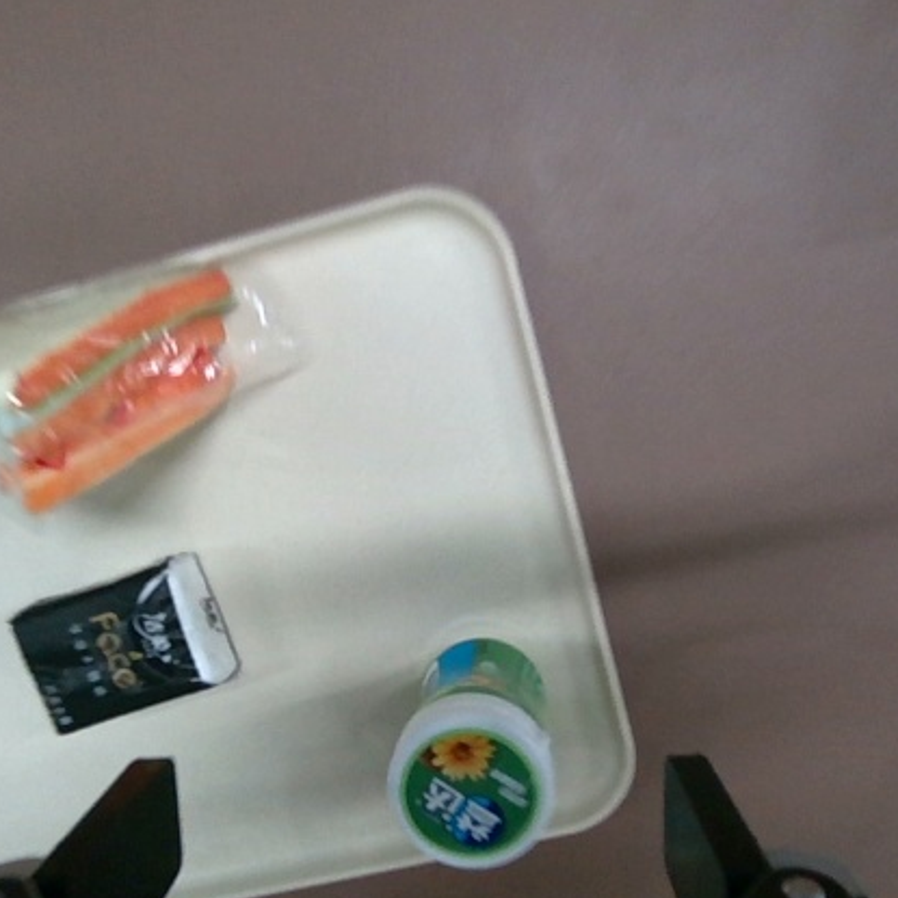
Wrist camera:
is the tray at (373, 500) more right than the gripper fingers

no

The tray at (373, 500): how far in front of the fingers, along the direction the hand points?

19.2 centimetres ahead.

